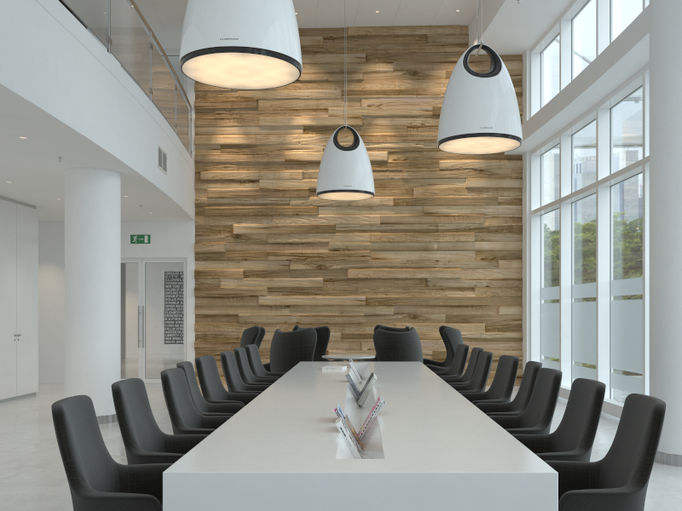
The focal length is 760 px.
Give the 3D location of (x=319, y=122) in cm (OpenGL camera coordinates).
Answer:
(-40, 248, -1438)

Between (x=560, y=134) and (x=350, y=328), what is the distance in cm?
504

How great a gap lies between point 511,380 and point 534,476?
3519 mm

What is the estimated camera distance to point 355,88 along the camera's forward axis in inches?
568

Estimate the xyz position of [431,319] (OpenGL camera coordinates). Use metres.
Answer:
(1.69, -1.20, -14.02)

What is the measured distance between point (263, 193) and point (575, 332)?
6214mm

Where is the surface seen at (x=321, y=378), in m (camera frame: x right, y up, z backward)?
(-0.18, -1.14, -6.92)

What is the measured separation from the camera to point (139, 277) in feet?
47.7

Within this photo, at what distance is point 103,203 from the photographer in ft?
30.5

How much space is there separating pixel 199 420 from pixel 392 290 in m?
9.17

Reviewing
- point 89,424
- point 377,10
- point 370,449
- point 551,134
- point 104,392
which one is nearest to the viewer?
point 89,424

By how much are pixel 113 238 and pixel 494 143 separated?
4720mm

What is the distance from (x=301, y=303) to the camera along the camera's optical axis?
14.2 meters

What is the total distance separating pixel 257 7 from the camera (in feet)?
17.2

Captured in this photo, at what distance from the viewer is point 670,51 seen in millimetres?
6771

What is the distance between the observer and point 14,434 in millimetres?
8300

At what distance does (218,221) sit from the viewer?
14405mm

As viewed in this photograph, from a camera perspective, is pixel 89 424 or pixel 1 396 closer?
pixel 89 424

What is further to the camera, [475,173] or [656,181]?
[475,173]

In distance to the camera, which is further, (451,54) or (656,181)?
(451,54)

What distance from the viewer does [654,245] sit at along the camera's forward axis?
6.81 metres

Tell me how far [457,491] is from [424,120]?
12057 millimetres

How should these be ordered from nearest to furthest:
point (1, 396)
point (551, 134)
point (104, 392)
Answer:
point (104, 392) → point (1, 396) → point (551, 134)
